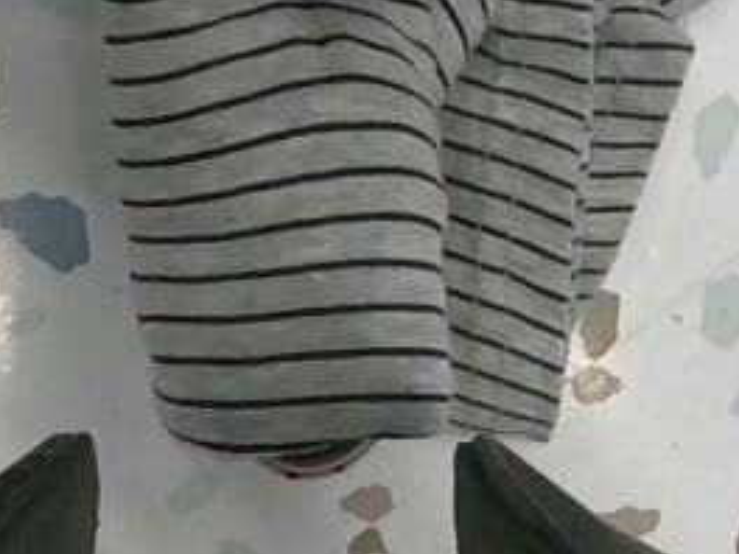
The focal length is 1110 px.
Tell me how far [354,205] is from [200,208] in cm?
2.3

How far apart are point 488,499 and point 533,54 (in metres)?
0.090

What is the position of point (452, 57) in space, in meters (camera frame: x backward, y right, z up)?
(-0.178, 0.013, 0.035)

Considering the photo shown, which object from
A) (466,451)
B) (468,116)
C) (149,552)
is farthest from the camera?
(149,552)

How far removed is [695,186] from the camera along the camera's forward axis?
0.729ft

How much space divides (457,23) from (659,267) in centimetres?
7.4

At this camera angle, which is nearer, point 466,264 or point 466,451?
point 466,451

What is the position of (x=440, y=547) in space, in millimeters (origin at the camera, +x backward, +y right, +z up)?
(-226, 14, -56)

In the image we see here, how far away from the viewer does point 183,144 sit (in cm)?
16.1

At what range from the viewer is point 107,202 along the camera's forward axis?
0.658 ft

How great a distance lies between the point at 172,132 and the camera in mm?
161

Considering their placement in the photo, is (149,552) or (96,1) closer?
(96,1)

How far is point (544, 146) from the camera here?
0.190 m

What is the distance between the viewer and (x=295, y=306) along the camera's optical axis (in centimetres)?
15.6

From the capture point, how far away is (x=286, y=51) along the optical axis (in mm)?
161

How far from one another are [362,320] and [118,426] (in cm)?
7.6

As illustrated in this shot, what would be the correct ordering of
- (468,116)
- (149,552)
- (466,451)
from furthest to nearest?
(149,552) → (468,116) → (466,451)

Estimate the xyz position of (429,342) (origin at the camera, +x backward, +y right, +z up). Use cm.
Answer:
(-15.4, 0.8, -0.9)

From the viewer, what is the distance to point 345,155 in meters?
0.158

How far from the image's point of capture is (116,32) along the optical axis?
0.533 ft

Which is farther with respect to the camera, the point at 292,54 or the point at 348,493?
the point at 348,493

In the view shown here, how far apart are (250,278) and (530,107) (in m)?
0.061
